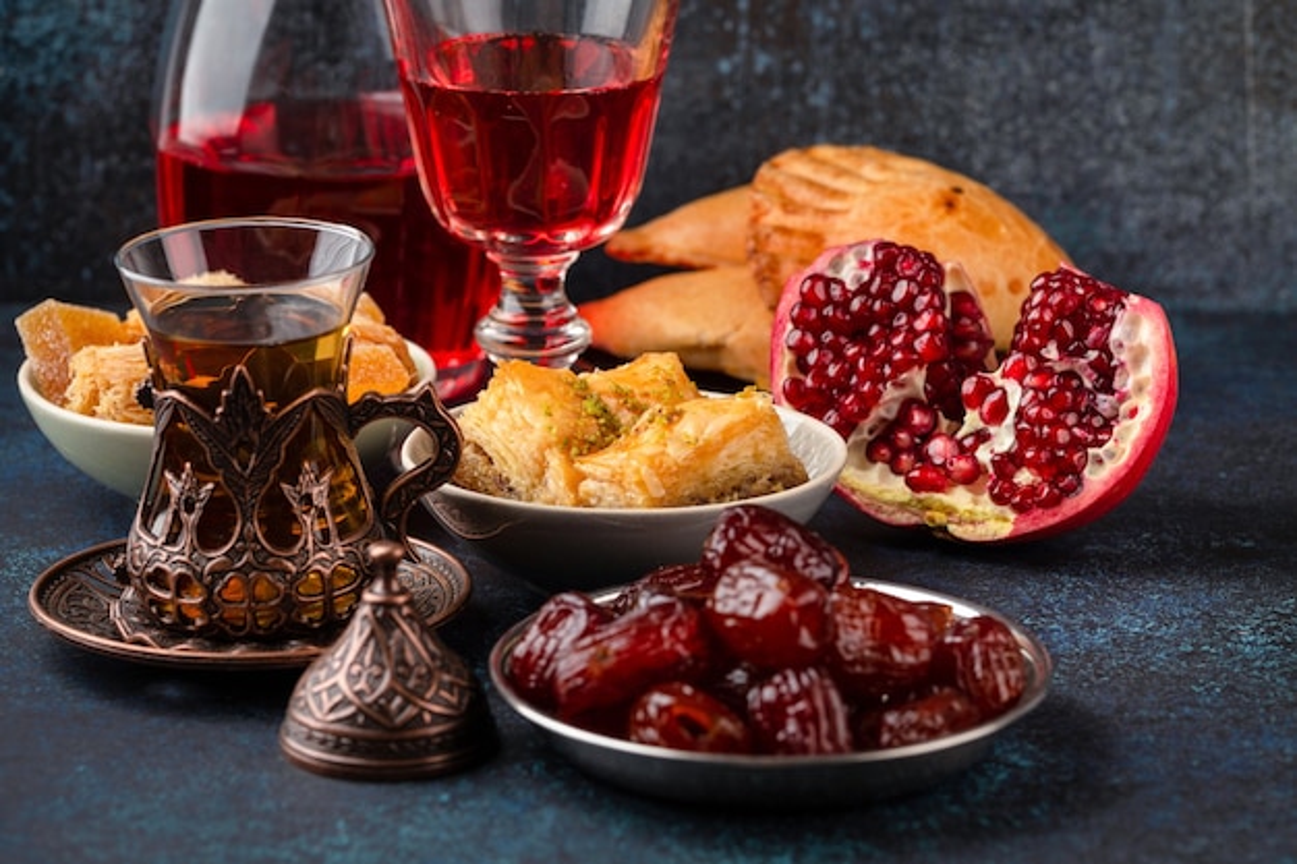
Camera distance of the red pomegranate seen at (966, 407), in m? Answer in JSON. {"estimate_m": 0.908}
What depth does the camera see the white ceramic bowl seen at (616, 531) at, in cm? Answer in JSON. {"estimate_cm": 81.7}
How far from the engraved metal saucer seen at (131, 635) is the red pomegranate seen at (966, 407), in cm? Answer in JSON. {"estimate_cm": 25.9}
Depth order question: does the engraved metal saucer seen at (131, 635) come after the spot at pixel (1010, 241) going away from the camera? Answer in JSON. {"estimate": false}
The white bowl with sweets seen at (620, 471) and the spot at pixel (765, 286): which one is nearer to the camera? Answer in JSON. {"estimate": "white bowl with sweets seen at (620, 471)"}
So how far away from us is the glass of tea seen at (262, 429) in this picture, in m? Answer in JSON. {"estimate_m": 0.775}
